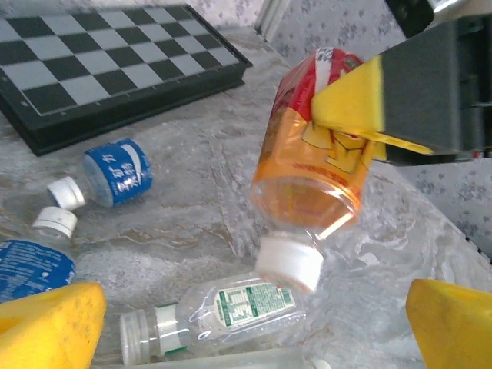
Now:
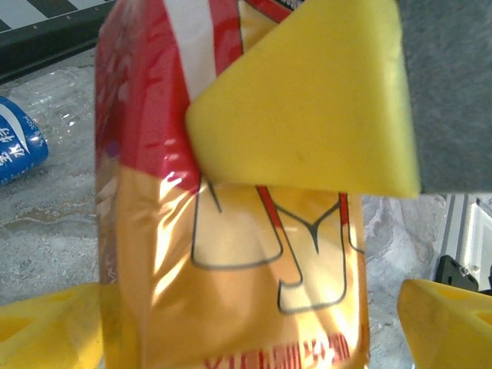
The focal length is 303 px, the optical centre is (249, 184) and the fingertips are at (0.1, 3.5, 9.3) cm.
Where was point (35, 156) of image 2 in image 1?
[143, 187]
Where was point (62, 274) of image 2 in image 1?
[146, 289]
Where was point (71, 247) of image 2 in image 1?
[155, 266]
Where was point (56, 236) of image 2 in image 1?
[145, 255]
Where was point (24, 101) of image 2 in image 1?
[144, 144]
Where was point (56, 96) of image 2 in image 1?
[165, 142]
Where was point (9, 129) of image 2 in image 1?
[132, 164]
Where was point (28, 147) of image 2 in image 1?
[141, 179]
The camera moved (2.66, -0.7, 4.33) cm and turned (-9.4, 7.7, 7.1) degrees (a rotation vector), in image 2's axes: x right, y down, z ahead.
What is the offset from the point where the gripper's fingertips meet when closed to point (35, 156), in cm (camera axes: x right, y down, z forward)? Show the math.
Match in image 1: (143, 187)
Lens distortion: small
Corrected for the turn = (143, 187) rotated by (9.4, -7.7, -7.1) degrees = (92, 152)
Shift in x = 92 - 35 = 57 px
Pixels from centre = 92 - 249 = -157 px
Depth = (focal length * move right - pixels from centre * move ahead) / shift = (303 * 2.66 - (-157) * 4.33) / 57 = (805.98 - (-679.81)) / 57 = 1485.79 / 57 = 26.1 cm
Right of the camera: about -18.7 cm
Down from the camera: about -2.5 cm
Offset = (right, down, depth) - fingertips = (-18.7, -2.5, 26.1) - (0.1, 3.5, 9.3) = (-18.8, -6.0, 16.8) cm
Would the fingertips close on that exact spot? no
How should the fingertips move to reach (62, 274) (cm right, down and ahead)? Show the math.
Match in image 1: (146, 289)
Lens distortion: small
Corrected for the turn = (146, 289) rotated by (9.4, -7.7, -7.1) degrees = (115, 254)
Shift in x = 115 - 62 = 53 px
Pixels from centre = 115 - 249 = -134 px
Depth = (focal length * move right - pixels from centre * move ahead) / shift = (303 * 2.66 - (-134) * 4.33) / 53 = (805.98 - (-580.22)) / 53 = 1386.2 / 53 = 26.2 cm
Right of the camera: about -16.4 cm
Down from the camera: about 7.9 cm
Offset = (right, down, depth) - fingertips = (-16.4, 7.9, 26.2) - (0.1, 3.5, 9.3) = (-16.5, 4.4, 16.9) cm
Would the fingertips close on that exact spot? no
